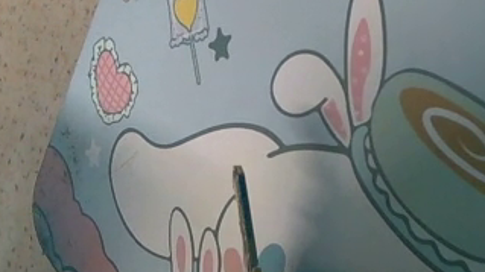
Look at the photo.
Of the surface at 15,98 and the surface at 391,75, the surface at 15,98 is lower.
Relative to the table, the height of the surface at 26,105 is 0.0 inches.
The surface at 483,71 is 3.0 inches above the table.
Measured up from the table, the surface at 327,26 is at 3.0 inches.
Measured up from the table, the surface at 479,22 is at 3.0 inches.
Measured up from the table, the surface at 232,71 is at 3.0 inches.
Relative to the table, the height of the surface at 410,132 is 3.0 inches.
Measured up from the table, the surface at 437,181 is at 3.0 inches.
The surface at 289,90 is 3.0 inches above the table.
